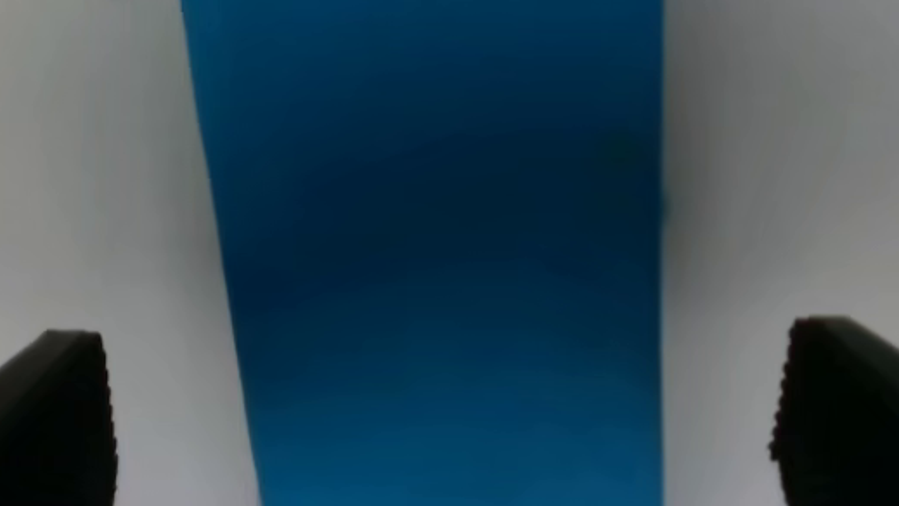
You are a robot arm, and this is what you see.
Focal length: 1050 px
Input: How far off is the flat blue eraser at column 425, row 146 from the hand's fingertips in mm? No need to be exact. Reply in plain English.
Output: The flat blue eraser at column 425, row 146 lies roughly 25 millimeters from the fingertips.
